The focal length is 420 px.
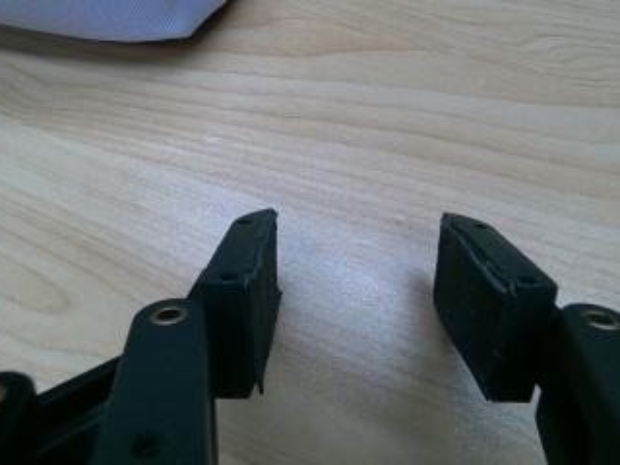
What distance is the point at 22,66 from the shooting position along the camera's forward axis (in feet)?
0.511

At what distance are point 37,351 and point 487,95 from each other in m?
0.155

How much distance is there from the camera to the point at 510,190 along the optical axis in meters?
0.125

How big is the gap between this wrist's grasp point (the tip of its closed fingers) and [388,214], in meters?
0.019

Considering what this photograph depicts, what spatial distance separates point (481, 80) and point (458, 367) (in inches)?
4.08

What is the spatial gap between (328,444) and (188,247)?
0.062m

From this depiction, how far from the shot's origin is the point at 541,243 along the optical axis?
11.6cm

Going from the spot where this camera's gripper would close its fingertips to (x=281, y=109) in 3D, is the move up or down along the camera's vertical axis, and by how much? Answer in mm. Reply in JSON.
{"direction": "up", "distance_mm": 48}

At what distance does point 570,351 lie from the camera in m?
0.060

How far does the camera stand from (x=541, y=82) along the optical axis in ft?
0.488

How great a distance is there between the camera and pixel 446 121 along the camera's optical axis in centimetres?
14.0

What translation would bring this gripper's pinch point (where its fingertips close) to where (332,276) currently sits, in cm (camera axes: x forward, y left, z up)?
(0.1, 0.6, -0.5)

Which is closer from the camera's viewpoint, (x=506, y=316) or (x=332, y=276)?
(x=506, y=316)

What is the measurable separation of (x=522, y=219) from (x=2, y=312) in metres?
0.143

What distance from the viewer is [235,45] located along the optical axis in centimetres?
16.0

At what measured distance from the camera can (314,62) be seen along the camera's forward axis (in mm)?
155

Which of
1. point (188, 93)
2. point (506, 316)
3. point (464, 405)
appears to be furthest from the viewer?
point (188, 93)

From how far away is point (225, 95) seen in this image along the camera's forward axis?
0.147 metres

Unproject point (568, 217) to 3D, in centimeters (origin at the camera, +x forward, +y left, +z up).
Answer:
(12.0, -7.6, 0.4)

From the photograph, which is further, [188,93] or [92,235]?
[188,93]

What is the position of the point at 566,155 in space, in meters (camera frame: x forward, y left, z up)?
(0.131, -0.082, 0.024)

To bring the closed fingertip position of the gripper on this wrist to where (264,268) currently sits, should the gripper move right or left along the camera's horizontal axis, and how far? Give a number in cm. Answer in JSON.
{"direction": "left", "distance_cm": 2.1}

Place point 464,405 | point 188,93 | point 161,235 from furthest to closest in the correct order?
1. point 188,93
2. point 161,235
3. point 464,405

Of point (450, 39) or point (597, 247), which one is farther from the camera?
point (450, 39)

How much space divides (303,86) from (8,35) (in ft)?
0.385

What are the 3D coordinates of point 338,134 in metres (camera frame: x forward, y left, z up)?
(0.137, -0.009, 0.032)
